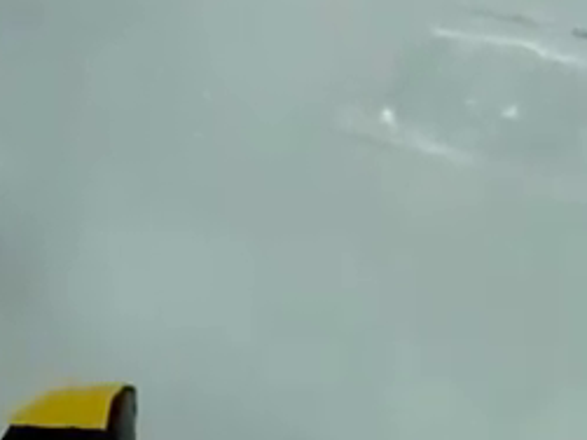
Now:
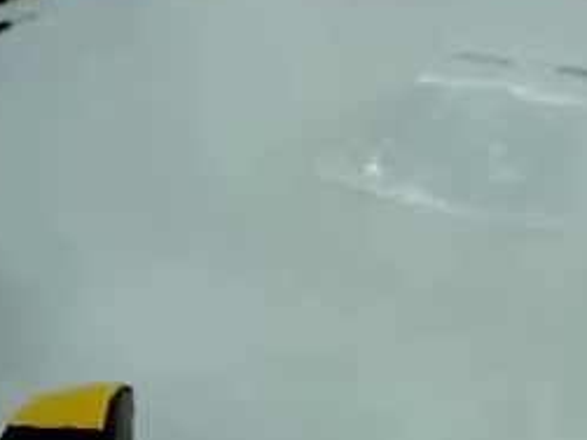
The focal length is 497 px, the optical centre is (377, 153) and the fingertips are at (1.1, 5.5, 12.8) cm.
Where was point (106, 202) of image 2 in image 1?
[115, 150]
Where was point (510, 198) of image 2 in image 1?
[523, 156]
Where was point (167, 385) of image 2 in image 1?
[174, 342]
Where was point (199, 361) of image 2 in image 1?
[208, 318]
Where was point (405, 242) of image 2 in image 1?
[418, 195]
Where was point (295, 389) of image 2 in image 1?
[305, 348]
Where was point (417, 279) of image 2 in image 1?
[430, 233]
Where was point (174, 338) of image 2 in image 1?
[182, 293]
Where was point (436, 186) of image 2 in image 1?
[449, 139]
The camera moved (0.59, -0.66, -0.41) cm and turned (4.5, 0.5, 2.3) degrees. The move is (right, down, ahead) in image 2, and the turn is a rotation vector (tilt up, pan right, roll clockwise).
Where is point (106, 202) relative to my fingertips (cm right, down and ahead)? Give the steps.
Match in image 1: (115, 150)
Lens distortion: too large to triangulate
Estimated depth ≈ 29.9 cm
Right of the camera ≈ -18.3 cm
Down from the camera ≈ 3.3 cm
From the fingertips = (right, down, depth) - fingertips = (-18.3, 3.3, 29.9) - (1.1, 5.5, 12.8) = (-19.4, -2.2, 17.1) cm
If I closed now, would that point be between the fingertips? no
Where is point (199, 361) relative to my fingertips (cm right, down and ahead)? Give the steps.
Match in image 1: (208, 318)
Lens distortion: too large to triangulate
Estimated depth ≈ 20.0 cm
Right of the camera ≈ -8.0 cm
Down from the camera ≈ 9.4 cm
From the fingertips = (right, down, depth) - fingertips = (-8.0, 9.4, 20.0) - (1.1, 5.5, 12.8) = (-9.1, 3.9, 7.2) cm
If I closed now, would that point be between the fingertips? no
